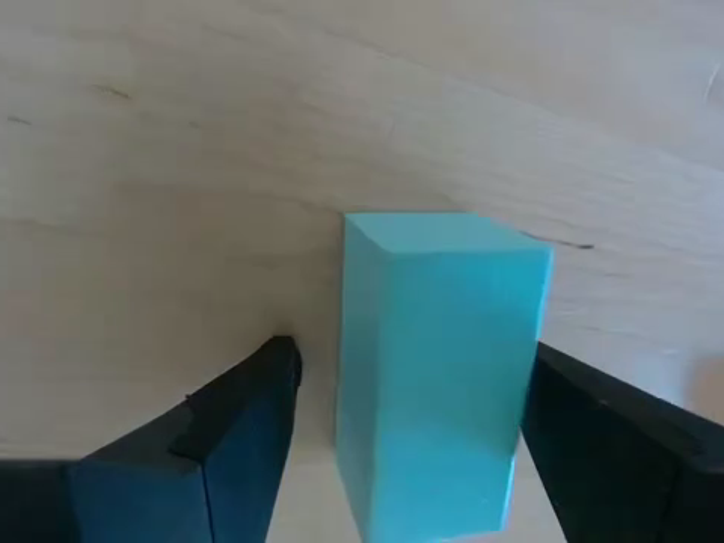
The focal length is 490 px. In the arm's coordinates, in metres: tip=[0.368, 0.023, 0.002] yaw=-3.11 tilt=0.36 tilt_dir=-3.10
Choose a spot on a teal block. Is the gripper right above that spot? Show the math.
Teal block: pixel (444, 272)
Going straight down, the gripper lands at: (394, 362)
Error right in the image ≈ -0.003 m
Error up in the image ≈ 0.029 m
Image right, in the arm's axes = (cos(yaw), sin(yaw)) = (cos(-3.11), sin(-3.11)) = (-1.000, -0.032)
Image up, in the arm's axes = (-sin(yaw), cos(yaw)) = (0.032, -1.000)
Move = error right × image right + error up × image up = -0.003 × (-1.000, -0.032) + 0.029 × (0.032, -1.000) = (0.004, -0.029) m
Goal = tip + move = (0.368, 0.023) + (0.004, -0.029) = (0.372, -0.006) m
Distance to move = √(0.004² + (-0.029)²) = 0.029 m
Lined up (within 0.02 m)? 0.029 ≥ 0.02, so no
